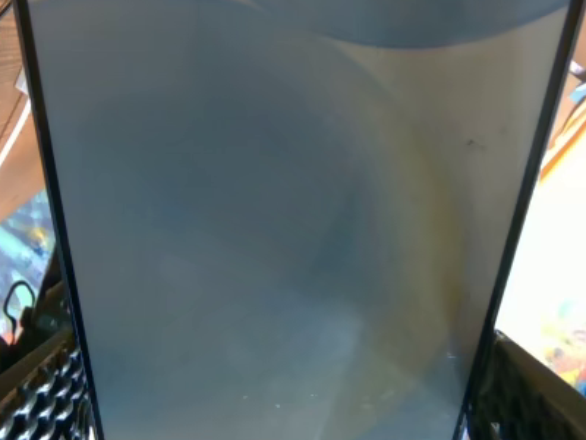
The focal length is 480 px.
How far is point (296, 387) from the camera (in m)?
0.087
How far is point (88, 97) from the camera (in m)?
0.067
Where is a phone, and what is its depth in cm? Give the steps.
Position in the image: (289, 187)
Endpoints: (49, 186), (532, 186)
Span in pixels = 532 - 49 = 483 px
True span ~ 7.3 cm
Depth = focal length * true span / span in pixels = 480 * 7.3 / 483 = 7.3 cm
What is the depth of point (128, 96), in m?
0.067
